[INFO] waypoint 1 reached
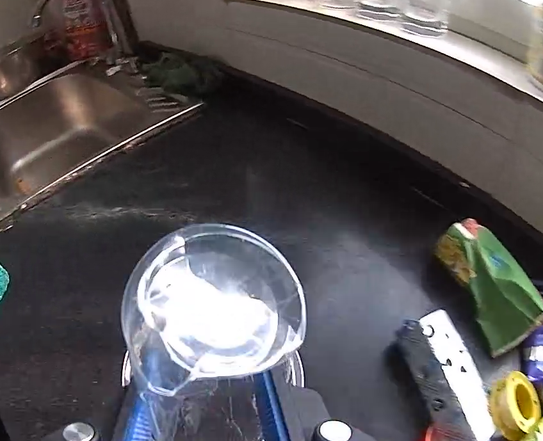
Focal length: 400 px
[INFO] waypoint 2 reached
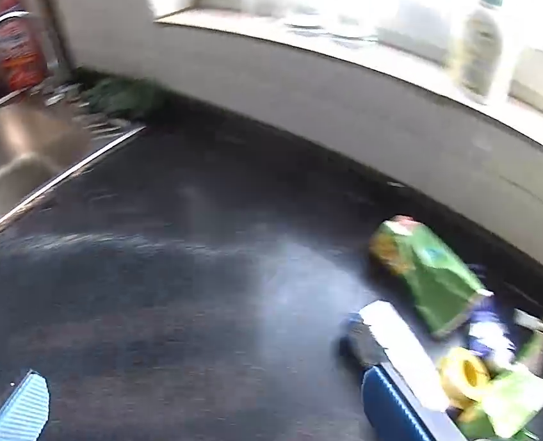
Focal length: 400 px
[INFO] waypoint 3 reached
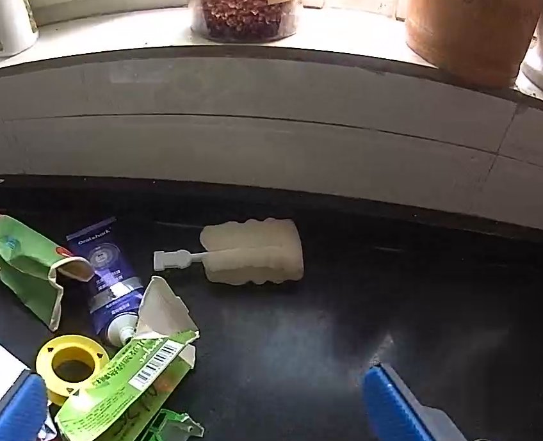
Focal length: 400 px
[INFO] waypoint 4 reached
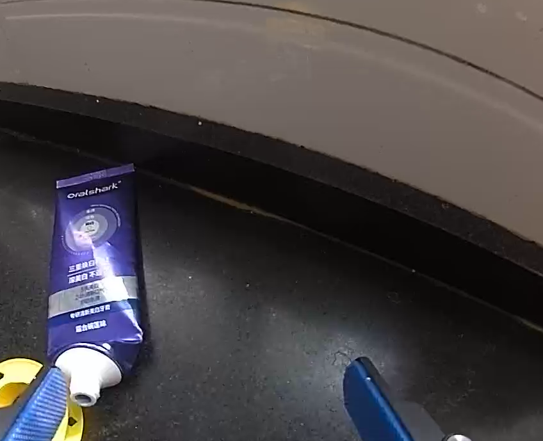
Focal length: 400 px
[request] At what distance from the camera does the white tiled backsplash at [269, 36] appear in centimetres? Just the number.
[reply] 15.5
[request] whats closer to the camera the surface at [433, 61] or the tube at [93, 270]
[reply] surface at [433, 61]
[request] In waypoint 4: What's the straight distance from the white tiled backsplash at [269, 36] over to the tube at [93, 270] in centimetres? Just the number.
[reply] 14.1
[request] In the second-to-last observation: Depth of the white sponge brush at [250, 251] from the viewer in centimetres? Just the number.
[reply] 31.3
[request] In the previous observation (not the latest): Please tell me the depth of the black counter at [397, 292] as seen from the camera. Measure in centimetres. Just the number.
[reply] 32.8
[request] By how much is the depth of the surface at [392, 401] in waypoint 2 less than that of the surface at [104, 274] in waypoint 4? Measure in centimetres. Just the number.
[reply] 8.9
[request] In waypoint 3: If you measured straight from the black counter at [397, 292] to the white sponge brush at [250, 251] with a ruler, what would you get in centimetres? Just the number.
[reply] 13.4
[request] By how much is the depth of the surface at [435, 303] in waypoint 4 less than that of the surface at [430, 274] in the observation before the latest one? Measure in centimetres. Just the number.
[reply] 14.6
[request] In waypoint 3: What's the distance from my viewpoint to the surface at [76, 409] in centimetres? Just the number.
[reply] 19.9
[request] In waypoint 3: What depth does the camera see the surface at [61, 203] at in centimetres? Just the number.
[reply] 36.5
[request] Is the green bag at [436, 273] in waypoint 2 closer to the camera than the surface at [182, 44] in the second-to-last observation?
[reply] Nope
